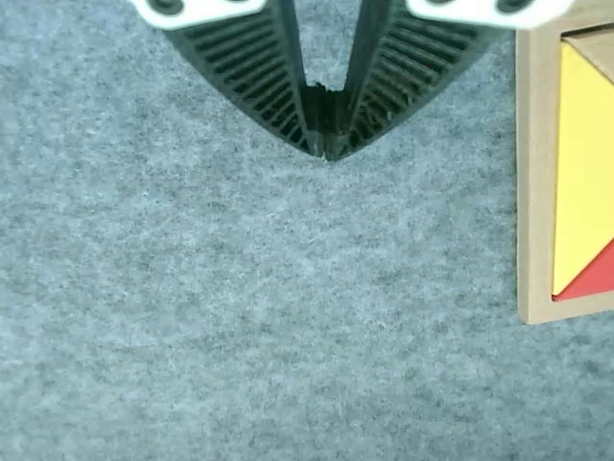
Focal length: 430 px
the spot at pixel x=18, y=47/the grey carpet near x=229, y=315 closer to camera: spot at pixel x=18, y=47
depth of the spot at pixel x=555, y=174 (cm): 15.5
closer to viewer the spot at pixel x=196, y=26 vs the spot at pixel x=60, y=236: spot at pixel x=196, y=26
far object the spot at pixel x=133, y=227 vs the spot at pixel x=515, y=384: spot at pixel x=515, y=384
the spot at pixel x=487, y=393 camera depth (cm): 20.0
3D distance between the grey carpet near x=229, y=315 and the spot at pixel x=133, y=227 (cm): 5.2
